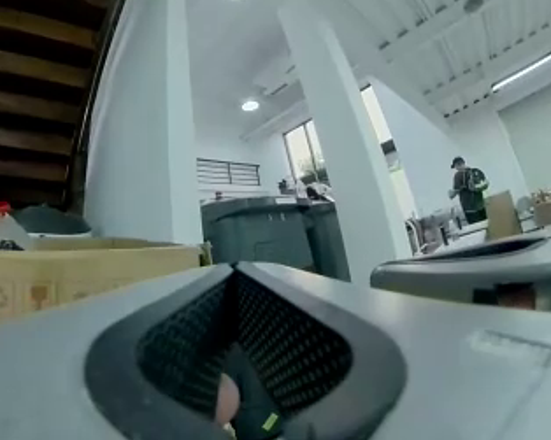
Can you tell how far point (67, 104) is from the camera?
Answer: 1.35 m.
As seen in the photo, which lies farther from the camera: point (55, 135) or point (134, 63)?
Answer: Point (55, 135).
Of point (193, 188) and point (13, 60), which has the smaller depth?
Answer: Point (193, 188).
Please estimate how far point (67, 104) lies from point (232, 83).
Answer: 5.02 m.
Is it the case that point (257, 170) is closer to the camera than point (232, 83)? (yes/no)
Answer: No.
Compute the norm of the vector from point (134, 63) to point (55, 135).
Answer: 1.00 m.
